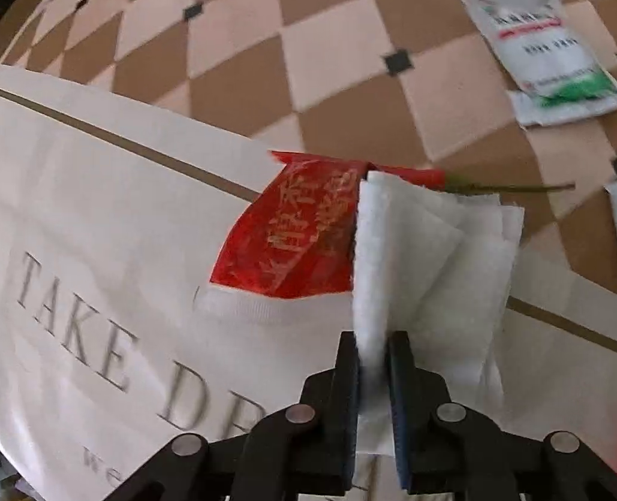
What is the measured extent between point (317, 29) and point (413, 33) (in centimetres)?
4.8

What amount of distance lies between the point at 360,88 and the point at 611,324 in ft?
0.511

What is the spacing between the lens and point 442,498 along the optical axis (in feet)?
0.377

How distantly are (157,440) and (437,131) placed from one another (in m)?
0.186

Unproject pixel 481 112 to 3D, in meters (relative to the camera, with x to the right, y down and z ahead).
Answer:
(0.076, -0.063, 0.144)

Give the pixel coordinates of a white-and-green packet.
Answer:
(548, 61)

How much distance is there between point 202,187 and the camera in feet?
0.501

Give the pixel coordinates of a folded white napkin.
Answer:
(429, 259)

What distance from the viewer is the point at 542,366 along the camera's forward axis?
4.63 inches

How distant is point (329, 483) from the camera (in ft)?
0.212

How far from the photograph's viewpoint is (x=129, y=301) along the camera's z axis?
15.2 centimetres

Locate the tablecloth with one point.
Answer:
(69, 211)

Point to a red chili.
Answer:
[429, 176]

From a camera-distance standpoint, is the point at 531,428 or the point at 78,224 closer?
the point at 531,428

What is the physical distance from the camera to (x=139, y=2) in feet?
0.600

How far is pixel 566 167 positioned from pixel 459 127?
0.056 m

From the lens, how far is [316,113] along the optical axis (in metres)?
0.153

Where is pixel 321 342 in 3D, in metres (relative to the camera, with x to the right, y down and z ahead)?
(0.004, 0.035, 0.137)

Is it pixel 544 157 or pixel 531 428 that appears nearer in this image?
pixel 531 428

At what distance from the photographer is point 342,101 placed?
153mm

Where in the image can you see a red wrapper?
(297,235)

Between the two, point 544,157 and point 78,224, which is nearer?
point 544,157
